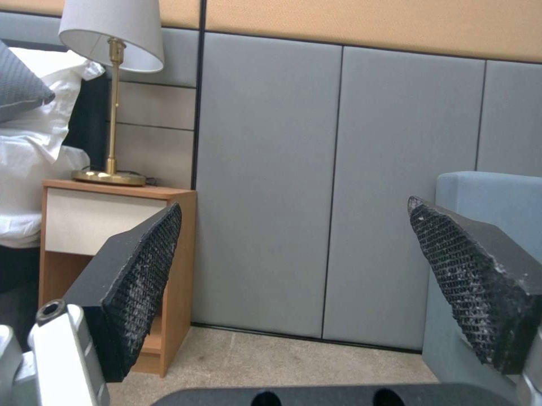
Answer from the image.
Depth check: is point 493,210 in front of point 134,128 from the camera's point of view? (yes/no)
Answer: yes
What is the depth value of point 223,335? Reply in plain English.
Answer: 1.067 m or so.
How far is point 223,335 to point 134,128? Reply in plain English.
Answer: The distance is about 0.711 m.
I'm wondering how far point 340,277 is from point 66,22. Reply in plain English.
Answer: 1.176 m
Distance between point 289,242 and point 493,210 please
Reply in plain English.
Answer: I'd say 0.716 m.
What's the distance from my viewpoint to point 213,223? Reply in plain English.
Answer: About 1.108 m from the camera.
